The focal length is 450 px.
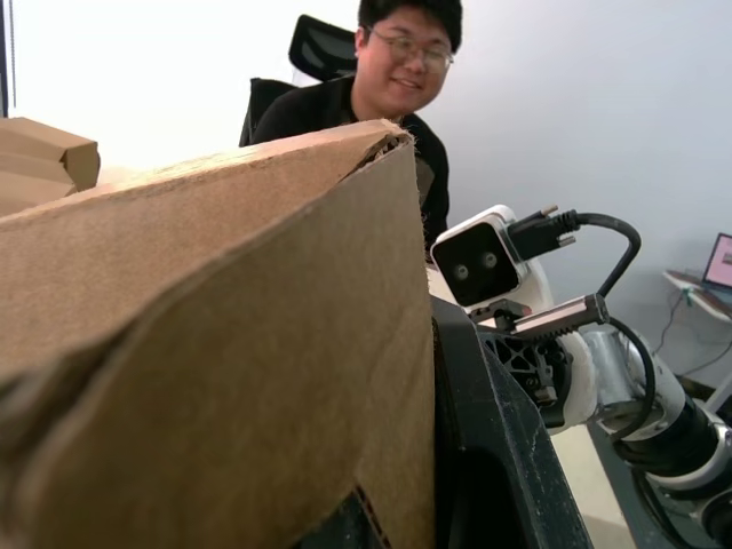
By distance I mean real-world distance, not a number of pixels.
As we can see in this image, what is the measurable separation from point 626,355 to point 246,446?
0.29 metres

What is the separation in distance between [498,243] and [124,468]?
0.682 ft

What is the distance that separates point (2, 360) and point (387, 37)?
925 mm

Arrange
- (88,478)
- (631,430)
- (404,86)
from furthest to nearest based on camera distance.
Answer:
(404,86) > (631,430) > (88,478)

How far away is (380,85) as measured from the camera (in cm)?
88.0

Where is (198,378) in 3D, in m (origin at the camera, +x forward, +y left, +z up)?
(0.045, 0.017, -0.010)

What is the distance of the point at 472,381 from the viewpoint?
6.5 centimetres

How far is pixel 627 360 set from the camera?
0.27m

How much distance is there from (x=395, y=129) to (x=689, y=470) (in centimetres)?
33.8

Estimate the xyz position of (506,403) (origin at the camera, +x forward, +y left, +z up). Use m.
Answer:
(0.065, -0.020, -0.019)

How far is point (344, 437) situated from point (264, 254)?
2.4cm

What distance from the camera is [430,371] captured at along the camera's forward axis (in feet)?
0.21

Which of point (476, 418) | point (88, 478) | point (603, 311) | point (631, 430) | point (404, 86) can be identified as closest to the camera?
point (88, 478)

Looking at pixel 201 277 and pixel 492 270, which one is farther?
pixel 492 270

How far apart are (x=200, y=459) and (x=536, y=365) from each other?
0.18 metres

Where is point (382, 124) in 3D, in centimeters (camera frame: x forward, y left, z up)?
(7.5, -0.3, 2.5)

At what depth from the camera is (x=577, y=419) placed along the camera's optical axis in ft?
0.69

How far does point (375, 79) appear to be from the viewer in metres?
0.88

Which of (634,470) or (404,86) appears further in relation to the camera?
(404,86)

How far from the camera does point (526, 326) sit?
0.21 m

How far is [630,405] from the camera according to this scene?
0.27 meters

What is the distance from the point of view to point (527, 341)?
0.677 ft

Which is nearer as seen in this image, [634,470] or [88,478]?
[88,478]
